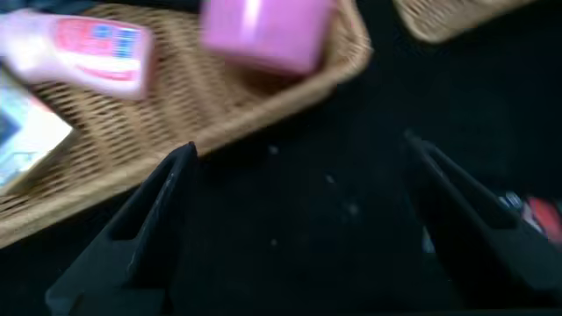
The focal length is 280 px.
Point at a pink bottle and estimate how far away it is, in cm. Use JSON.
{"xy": [266, 33], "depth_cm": 17.9}
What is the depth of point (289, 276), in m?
0.242
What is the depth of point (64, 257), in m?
0.215
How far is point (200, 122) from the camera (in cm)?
23.2
